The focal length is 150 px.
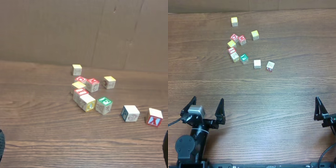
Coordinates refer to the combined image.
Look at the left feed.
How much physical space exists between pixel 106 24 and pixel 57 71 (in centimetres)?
25.4

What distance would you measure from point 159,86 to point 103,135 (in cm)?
36.2

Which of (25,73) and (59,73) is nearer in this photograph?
(25,73)

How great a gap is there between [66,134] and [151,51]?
528 mm

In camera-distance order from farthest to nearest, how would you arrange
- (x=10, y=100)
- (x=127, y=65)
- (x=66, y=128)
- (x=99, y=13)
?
(x=127, y=65)
(x=99, y=13)
(x=10, y=100)
(x=66, y=128)

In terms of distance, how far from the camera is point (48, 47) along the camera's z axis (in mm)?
586

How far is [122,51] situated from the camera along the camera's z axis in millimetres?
630

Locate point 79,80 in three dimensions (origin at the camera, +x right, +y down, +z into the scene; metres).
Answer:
(-0.014, -0.011, 0.460)

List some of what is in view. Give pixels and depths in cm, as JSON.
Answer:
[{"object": "brown cardboard wall", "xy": [71, 28], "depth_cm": 55.9}, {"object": "green block", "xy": [104, 105], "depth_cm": 37.3}]

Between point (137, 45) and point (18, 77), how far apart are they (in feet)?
1.56

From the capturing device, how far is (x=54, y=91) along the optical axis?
44.3 cm

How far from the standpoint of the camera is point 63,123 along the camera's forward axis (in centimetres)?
33.4

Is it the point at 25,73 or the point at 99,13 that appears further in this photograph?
the point at 99,13

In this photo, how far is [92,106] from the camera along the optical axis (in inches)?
15.31

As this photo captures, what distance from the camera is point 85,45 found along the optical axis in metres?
0.60

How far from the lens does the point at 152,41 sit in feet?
2.06

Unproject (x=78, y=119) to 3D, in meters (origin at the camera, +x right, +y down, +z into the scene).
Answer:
(-0.013, 0.083, 0.355)

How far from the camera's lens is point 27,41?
56.6 centimetres
